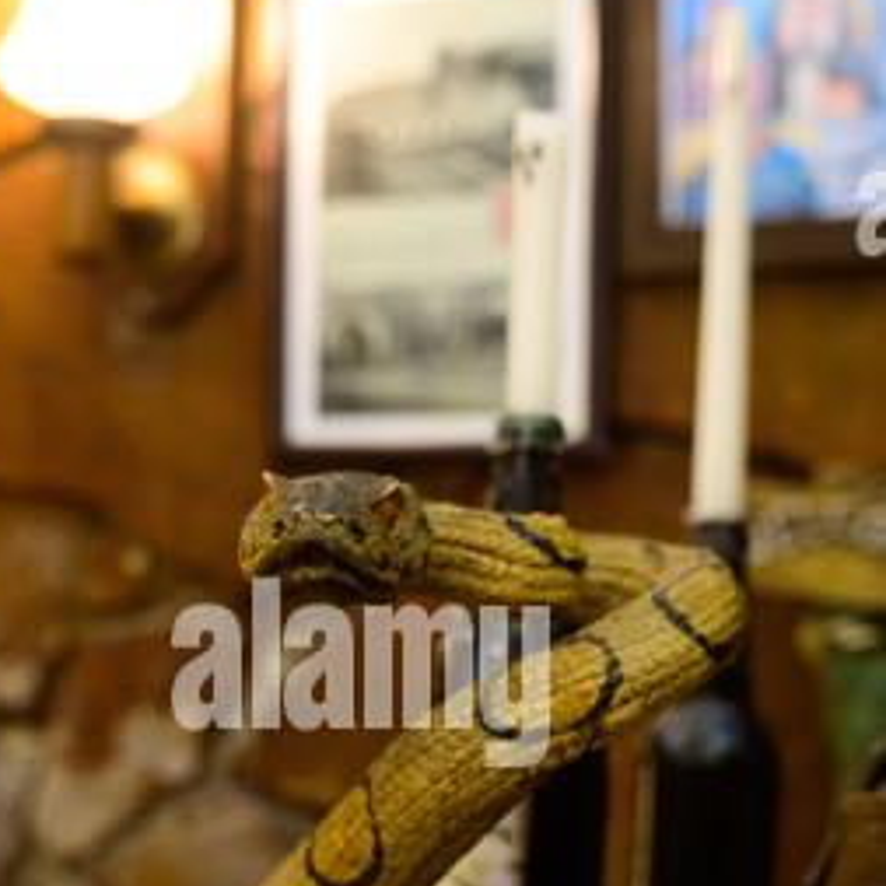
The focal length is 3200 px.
Operator: Does a 0.05 metres opening suffice to grasp the white taper candle @ (726, 292) across its width?
A. No B. Yes
Robot: B
Operator: What's the end-to-end length of the white taper candle @ (726, 292)?
A. 0.24 metres B. 0.48 metres C. 0.34 metres D. 0.68 metres
Robot: A
